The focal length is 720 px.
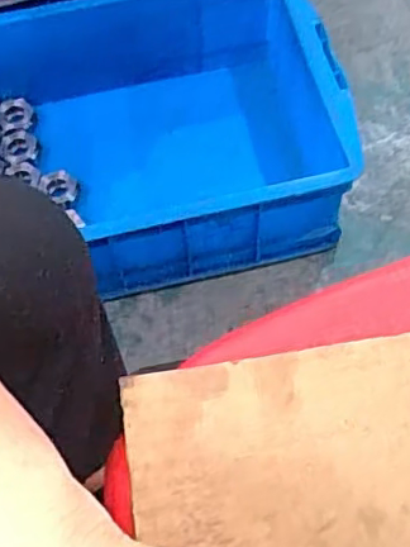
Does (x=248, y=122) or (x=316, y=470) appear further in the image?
(x=248, y=122)

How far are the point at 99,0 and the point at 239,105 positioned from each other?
214mm

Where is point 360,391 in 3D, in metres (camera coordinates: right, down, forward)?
(0.050, 0.038, 0.236)

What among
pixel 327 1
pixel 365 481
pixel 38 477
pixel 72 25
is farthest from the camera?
pixel 327 1

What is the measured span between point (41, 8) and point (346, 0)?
17.68 inches

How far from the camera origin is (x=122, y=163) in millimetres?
893

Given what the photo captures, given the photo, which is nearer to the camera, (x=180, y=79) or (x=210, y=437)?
(x=210, y=437)

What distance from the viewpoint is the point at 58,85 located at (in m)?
0.882

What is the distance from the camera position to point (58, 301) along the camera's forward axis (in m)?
0.344

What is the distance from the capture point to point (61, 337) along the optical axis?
1.146 ft

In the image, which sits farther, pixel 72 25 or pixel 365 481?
pixel 72 25

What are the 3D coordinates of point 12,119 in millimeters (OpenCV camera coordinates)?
(-244, -194, 892)

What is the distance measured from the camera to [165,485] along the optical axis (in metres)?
0.226

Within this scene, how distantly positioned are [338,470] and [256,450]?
0.026 m

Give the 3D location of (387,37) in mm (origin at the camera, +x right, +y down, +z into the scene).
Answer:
(250, -323, 955)

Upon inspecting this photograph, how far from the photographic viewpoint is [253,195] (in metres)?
0.674

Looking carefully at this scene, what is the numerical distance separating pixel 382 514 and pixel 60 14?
73.7cm

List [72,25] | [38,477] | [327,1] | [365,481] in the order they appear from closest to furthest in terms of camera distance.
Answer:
[38,477] → [365,481] → [72,25] → [327,1]

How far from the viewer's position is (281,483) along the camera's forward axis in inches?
8.88

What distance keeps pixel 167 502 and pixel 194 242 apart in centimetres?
51.0

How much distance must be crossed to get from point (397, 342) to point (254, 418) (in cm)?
5.5

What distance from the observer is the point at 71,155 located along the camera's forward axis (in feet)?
2.939

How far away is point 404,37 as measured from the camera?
0.944 m
